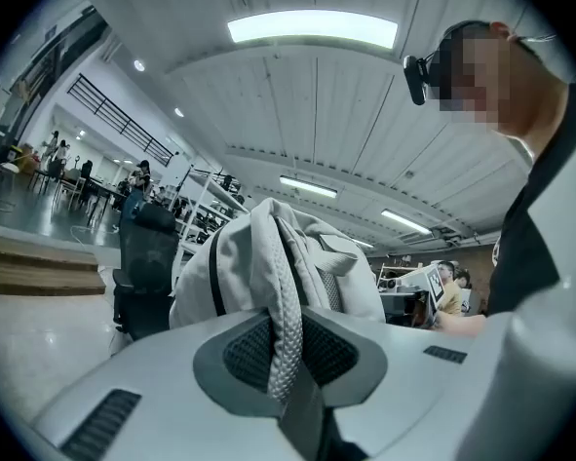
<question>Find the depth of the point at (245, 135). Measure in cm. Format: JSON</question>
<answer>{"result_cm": 250}</answer>
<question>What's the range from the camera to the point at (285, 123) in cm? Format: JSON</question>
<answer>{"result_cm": 196}</answer>
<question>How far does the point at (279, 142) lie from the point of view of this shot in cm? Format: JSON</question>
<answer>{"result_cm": 243}</answer>
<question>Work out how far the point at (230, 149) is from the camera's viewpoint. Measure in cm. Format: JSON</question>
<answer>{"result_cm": 299}</answer>
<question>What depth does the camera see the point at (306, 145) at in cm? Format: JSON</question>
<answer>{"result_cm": 230}</answer>
